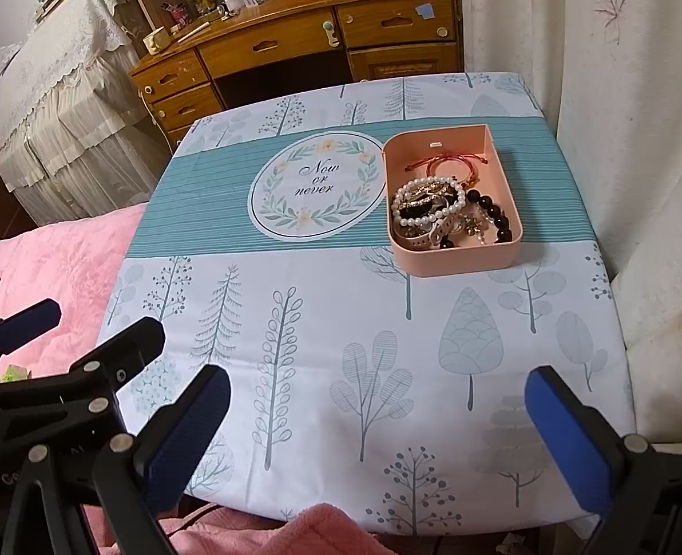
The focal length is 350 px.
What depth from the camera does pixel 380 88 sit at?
0.546m

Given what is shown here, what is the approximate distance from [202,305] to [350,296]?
0.617 ft

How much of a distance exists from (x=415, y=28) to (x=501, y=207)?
2.561ft

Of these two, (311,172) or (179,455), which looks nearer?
(179,455)

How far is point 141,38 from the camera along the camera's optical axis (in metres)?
1.051

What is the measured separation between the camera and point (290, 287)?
1.264ft

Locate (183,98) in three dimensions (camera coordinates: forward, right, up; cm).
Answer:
(110.8, -61.7, 66.2)

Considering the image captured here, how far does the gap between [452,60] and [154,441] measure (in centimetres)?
112.4

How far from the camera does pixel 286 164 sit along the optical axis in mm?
496

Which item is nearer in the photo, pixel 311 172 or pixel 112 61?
pixel 311 172

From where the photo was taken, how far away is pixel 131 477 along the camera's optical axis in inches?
2.32

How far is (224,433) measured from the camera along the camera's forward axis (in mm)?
321

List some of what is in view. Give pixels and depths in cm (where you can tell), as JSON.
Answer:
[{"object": "pearl bracelet", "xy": [428, 204]}, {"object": "wooden dresser", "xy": [320, 38], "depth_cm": 87.7}, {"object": "pink tray", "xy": [463, 261], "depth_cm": 32.0}, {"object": "dark beads", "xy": [495, 213], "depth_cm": 34.3}]

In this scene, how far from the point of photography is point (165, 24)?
42.52 inches

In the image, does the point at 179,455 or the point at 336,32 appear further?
the point at 336,32

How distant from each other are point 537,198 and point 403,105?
271 mm

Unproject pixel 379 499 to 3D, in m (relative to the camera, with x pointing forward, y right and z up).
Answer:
(0.255, 0.028, -0.190)

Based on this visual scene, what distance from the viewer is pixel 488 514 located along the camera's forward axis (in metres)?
0.223
